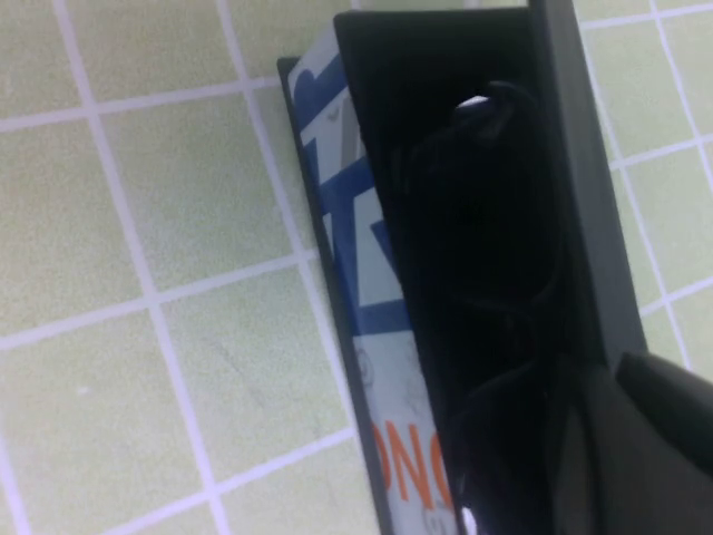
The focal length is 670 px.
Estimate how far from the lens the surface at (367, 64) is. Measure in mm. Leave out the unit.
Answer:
152
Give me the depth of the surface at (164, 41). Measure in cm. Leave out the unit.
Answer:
18.3
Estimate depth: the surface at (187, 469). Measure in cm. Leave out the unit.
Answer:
16.9
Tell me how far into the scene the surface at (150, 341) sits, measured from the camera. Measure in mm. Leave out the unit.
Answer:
170
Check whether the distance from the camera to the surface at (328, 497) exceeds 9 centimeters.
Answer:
yep
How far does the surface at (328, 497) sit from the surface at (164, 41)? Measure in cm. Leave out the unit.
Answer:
13.0
